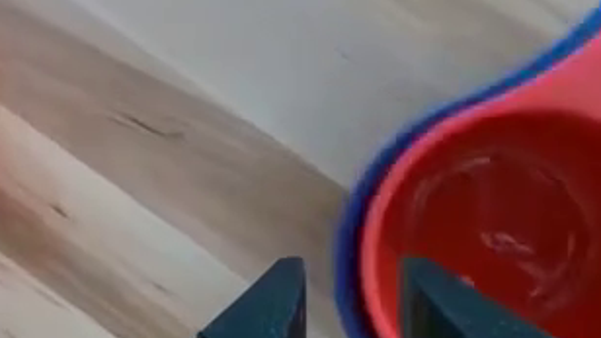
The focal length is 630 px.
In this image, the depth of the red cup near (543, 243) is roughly 18.5 centimetres.
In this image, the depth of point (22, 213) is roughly 22.0 centimetres.
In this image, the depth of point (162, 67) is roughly 21.0 centimetres.
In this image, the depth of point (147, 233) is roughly 21.5 centimetres.
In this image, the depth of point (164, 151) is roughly 21.2 centimetres.
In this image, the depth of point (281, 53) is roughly 20.5 centimetres.
